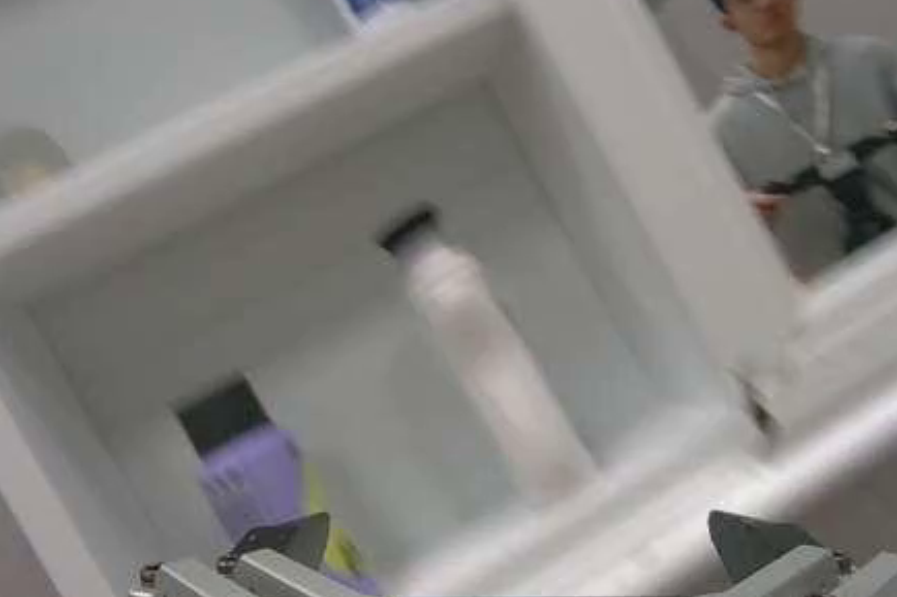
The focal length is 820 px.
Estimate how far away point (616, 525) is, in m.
0.361
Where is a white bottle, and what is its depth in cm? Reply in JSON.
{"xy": [482, 346], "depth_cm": 36.6}
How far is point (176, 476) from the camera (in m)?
0.416
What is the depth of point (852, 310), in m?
0.373
